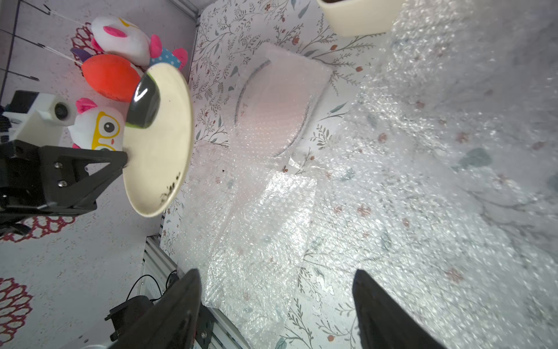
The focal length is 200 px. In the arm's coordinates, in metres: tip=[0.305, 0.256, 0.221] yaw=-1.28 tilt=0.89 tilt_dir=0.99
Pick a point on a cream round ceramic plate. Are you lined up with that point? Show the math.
Cream round ceramic plate: pixel (157, 143)
Where the gripper would land if lowered straight down: (375, 237)
Error right in the picture ≈ -0.186 m
Error up in the picture ≈ 0.103 m
Picture right, in the arm's axes = (cos(yaw), sin(yaw)) = (cos(-1.28), sin(-1.28)) = (0.287, -0.958)
Picture up, in the arm's axes = (-sin(yaw), cos(yaw)) = (0.958, 0.287)
Move = error right × picture right + error up × picture up = -0.186 × (0.287, -0.958) + 0.103 × (0.958, 0.287) = (0.045, 0.208) m
Target = tip + move = (0.305, 0.256) + (0.045, 0.208) = (0.350, 0.464) m
Distance to move = √(0.045² + 0.208²) = 0.213 m
Lined up (within 0.02 m)? 0.213 ≥ 0.02, so no
